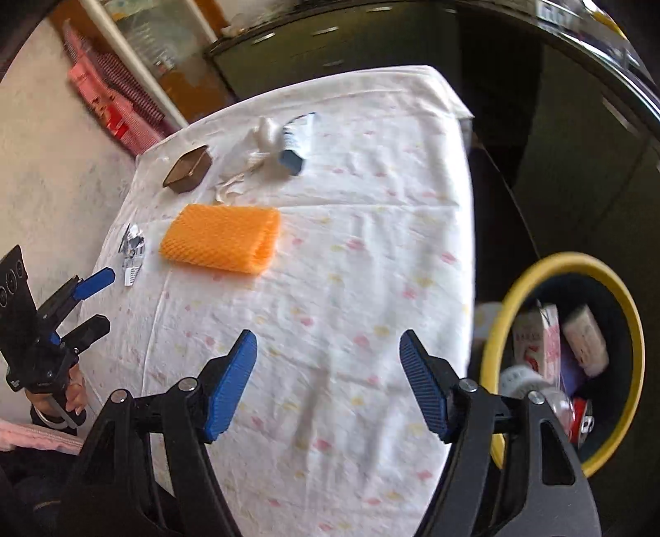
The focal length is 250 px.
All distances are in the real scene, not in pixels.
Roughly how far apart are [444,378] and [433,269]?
0.095m

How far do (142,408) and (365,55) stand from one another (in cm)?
155.7

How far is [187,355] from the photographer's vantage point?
7.42 inches

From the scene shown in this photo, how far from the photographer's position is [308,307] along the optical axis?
0.175 m

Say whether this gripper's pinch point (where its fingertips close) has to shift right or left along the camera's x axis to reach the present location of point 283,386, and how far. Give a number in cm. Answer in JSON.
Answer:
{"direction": "left", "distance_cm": 3.1}

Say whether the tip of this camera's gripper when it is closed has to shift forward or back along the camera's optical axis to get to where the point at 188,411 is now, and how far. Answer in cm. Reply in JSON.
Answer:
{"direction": "back", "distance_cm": 6.9}

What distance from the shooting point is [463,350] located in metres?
0.133

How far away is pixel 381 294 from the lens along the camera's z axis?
16.3 cm

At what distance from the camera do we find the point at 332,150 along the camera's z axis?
0.238m

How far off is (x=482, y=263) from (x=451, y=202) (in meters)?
0.741

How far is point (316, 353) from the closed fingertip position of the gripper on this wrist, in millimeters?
36

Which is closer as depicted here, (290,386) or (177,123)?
(290,386)

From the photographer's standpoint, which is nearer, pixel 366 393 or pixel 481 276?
pixel 366 393

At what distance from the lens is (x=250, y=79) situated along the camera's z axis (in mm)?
1113

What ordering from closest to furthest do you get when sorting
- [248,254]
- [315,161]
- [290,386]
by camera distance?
[290,386] → [248,254] → [315,161]

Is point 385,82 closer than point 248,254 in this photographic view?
No

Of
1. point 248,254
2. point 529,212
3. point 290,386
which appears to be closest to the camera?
point 290,386

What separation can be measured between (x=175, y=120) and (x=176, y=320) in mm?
1020

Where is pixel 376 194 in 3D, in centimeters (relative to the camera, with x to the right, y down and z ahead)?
(4.0, -6.3, 19.8)

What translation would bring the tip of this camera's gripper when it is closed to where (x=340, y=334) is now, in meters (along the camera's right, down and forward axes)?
(0.007, 0.004, 0.031)

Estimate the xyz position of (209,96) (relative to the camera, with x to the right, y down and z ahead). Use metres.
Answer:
(-0.628, -0.932, 1.001)

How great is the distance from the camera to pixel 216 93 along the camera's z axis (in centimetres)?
105.1

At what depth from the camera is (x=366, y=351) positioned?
15.1cm

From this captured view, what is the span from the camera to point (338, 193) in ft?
0.687

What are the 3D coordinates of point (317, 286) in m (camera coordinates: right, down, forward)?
(-0.008, 0.011, 0.180)

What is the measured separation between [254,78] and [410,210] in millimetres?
1500

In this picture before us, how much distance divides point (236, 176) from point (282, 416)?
9.29 inches
